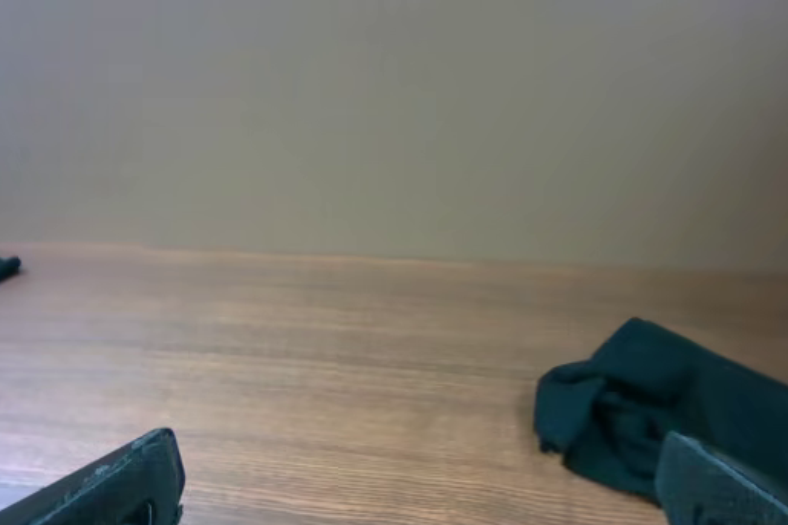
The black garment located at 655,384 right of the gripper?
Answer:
yes
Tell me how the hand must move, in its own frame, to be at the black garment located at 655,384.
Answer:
6.0 in right, 5.5 in down and 8.1 in forward
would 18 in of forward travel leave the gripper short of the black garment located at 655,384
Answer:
no
